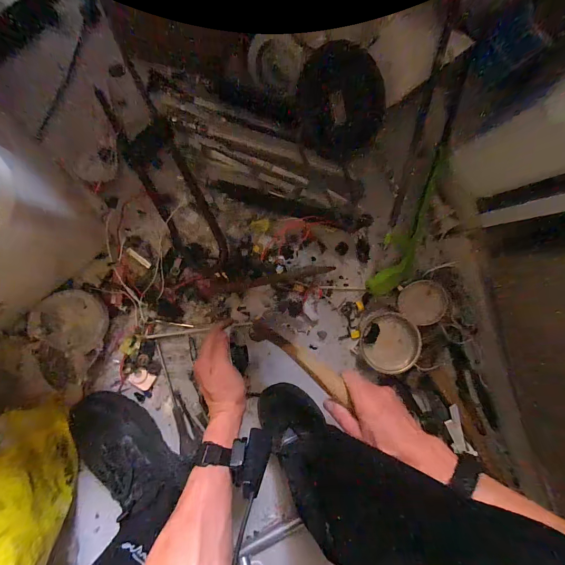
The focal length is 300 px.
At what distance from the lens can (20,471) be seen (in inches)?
15.04

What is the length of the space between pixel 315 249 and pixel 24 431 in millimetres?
508

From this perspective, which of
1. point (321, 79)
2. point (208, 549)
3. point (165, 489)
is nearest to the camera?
point (208, 549)

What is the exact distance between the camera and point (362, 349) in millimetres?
565

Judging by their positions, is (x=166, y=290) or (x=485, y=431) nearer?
(x=166, y=290)

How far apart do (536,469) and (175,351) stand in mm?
649

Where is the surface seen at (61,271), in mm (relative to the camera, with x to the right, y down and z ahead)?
(-341, -17, 466)

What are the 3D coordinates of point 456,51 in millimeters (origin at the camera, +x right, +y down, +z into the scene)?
(256, -339, 444)

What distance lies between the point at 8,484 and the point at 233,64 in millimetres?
650

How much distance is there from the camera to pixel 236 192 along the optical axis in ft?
1.648

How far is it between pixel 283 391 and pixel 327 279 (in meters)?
0.214

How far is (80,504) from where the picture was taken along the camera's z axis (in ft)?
1.615

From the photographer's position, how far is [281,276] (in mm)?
541

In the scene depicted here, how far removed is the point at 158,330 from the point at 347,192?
40.4 centimetres

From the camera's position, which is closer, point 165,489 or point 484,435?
point 165,489

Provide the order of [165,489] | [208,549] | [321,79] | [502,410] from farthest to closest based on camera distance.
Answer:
1. [502,410]
2. [321,79]
3. [165,489]
4. [208,549]

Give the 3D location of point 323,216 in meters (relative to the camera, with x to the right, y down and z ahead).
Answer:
(0.074, -0.118, 0.543)

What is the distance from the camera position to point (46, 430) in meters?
0.437

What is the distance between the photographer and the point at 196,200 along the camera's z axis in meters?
0.489

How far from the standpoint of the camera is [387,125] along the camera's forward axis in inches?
19.54

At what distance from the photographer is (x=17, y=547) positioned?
13.79 inches

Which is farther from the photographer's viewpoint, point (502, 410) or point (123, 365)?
point (502, 410)

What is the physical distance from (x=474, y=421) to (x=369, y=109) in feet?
1.982
